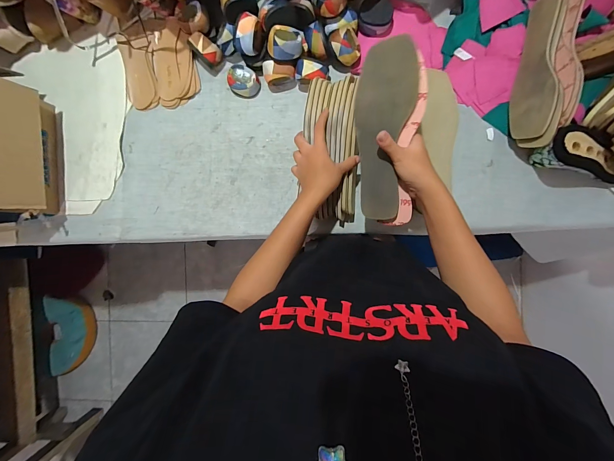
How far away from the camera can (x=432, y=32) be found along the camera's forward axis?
546 millimetres

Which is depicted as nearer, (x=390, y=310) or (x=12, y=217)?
(x=390, y=310)

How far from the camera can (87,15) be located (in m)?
0.583

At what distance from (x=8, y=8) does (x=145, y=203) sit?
45.5 centimetres

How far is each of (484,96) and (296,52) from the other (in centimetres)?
35.7

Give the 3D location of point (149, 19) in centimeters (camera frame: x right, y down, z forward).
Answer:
(-32.2, -43.2, 59.2)

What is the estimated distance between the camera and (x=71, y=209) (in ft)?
2.021

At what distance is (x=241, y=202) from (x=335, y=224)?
199 millimetres

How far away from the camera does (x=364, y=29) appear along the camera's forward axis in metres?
0.546

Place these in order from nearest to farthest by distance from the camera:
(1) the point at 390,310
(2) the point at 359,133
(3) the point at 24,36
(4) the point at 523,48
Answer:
1. (1) the point at 390,310
2. (2) the point at 359,133
3. (4) the point at 523,48
4. (3) the point at 24,36

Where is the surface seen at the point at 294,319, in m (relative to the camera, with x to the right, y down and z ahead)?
(-0.010, 0.069, 0.225)

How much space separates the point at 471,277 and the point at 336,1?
0.493m

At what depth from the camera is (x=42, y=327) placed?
4.262ft

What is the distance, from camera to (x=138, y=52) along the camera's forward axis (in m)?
0.601

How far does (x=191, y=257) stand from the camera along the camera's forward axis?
1393mm

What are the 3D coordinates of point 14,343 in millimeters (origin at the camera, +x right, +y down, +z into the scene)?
(-1207, 465, 1190)

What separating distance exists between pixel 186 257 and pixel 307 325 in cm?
130.2

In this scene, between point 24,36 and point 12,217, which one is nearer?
point 12,217

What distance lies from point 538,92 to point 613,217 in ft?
0.942

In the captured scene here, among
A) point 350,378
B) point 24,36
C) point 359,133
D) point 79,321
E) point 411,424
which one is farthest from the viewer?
point 79,321

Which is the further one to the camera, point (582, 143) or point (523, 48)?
point (523, 48)

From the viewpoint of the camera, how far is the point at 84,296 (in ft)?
4.505

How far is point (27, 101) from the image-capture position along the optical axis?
0.541 meters
